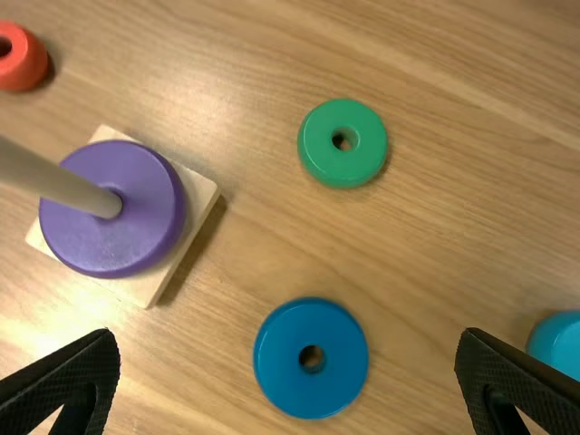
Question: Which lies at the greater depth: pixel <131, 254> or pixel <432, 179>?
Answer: Probably pixel <432, 179>.

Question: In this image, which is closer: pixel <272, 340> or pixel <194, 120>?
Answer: The nearer one is pixel <272, 340>.

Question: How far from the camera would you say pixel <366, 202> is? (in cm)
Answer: About 23.5 cm.

